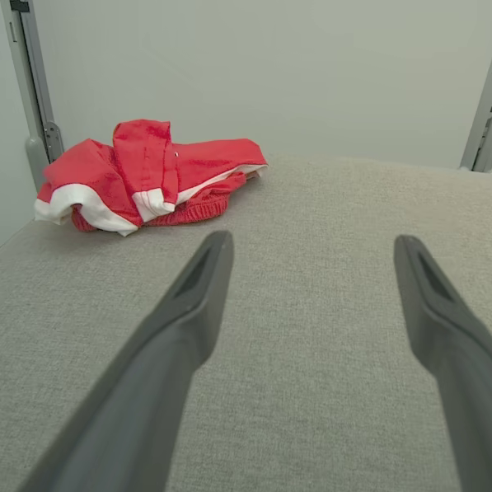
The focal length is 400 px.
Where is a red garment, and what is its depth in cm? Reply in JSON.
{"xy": [141, 181], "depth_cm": 36.2}
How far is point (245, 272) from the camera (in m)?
0.32
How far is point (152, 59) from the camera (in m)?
0.88
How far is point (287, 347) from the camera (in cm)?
26.8
